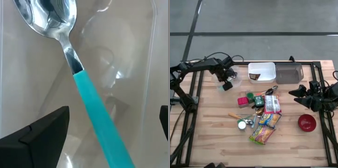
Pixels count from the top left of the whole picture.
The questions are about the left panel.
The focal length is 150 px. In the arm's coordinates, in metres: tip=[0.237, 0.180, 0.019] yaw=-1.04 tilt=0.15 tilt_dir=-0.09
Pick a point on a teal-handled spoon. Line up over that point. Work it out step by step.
Teal-handled spoon: pixel (90, 88)
Going straight down, the gripper lands at: (109, 98)
Gap right in the image ≈ -0.018 m
Gap up in the image ≈ 0.017 m
Image right, in the arm's axes = (cos(yaw), sin(yaw)) = (cos(-1.04), sin(-1.04)) = (0.506, -0.862)
Image up, in the arm's axes = (-sin(yaw), cos(yaw)) = (0.862, 0.506)
Move = gap right · image right + gap up · image up = -0.018 · (0.506, -0.862) + 0.017 · (0.862, 0.506) = (0.006, 0.024) m
Target = tip + move = (0.237, 0.180) + (0.006, 0.024) = (0.243, 0.204) m
Length of the move = √(0.006² + 0.024²) = 0.025 m
Lined up to begin with (within 0.02 m)? 0.025 ≥ 0.02, so no
